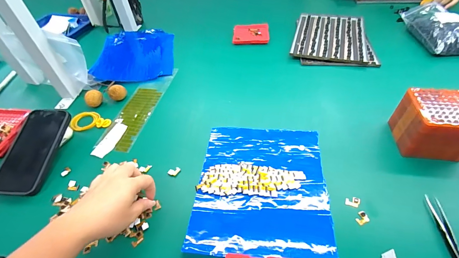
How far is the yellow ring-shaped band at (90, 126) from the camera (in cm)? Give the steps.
Edges: (70, 126), (100, 115)
Actual size ~ 6.6 cm
Apparent size = sqrt((100 - 70)**2 + (126 - 115)**2) = 32 px
Focal length ~ 250 px
Distance from the camera = focal length * actual size / apparent size = 250 * 6.6 / 32 = 51.6 cm
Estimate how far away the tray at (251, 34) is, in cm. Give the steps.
Edges: (233, 35), (269, 34)
Actual size ~ 10.8 cm
Apparent size = sqrt((269 - 233)**2 + (35 - 34)**2) = 36 px
Distance from the camera = focal length * actual size / apparent size = 250 * 10.8 / 36 = 75.0 cm
